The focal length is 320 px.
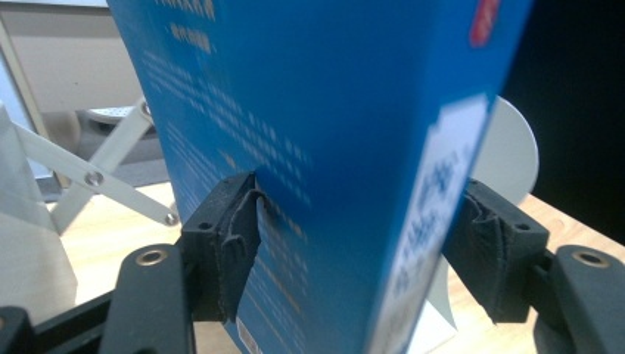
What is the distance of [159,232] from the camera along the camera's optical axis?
306 mm

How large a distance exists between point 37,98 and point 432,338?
146.0cm

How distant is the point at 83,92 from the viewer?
1.192 m

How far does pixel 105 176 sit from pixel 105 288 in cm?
10.3

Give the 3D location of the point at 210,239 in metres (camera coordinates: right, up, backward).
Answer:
(-0.021, -0.013, -0.065)

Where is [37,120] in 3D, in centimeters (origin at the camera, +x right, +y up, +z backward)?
(-100.2, 20.5, -115.6)

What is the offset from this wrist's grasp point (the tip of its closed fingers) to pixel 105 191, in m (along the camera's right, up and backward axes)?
(-0.146, -0.003, -0.096)

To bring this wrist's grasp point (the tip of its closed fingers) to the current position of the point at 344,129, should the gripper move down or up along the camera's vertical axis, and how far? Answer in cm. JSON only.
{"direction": "up", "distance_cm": 1.7}

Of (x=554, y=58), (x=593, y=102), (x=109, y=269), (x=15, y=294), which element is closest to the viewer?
(x=15, y=294)

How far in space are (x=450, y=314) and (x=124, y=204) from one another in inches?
9.99

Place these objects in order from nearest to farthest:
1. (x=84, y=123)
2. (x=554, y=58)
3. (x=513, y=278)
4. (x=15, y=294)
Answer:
(x=513, y=278)
(x=15, y=294)
(x=554, y=58)
(x=84, y=123)

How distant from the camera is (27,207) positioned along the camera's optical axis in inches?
6.53

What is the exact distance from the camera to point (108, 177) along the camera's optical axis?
20.5cm

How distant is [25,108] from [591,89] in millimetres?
1740

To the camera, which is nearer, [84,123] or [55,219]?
[55,219]

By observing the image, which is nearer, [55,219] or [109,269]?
[55,219]

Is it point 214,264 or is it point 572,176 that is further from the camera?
point 572,176

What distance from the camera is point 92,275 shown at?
25.8 centimetres

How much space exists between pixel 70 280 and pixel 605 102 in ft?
3.476

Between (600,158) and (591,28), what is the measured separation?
317 millimetres

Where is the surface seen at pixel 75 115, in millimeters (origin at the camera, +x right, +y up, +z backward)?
(-1215, 312, -1629)

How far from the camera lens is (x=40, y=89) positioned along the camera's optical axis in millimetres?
1127

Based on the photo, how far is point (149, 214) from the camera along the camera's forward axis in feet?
0.756

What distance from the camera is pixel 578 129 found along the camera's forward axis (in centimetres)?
82.1

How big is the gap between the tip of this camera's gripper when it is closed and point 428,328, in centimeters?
18.8

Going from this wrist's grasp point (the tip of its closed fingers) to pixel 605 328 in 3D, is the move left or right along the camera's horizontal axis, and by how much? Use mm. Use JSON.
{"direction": "right", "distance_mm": 31}

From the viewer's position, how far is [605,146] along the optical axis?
0.774 meters
